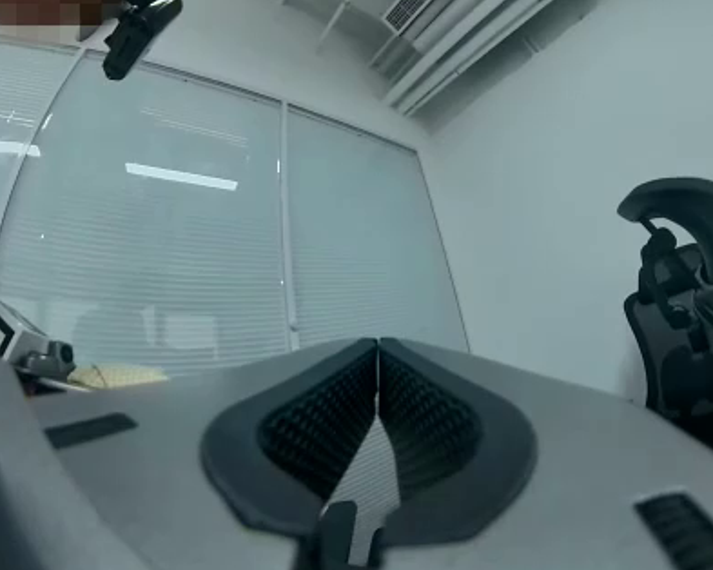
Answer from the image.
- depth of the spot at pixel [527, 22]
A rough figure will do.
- 122 cm
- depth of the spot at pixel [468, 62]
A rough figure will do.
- 144 cm
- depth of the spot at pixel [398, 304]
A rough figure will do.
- 145 cm
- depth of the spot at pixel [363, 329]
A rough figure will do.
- 130 cm
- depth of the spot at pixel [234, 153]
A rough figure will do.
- 113 cm
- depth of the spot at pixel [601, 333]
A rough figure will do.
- 118 cm
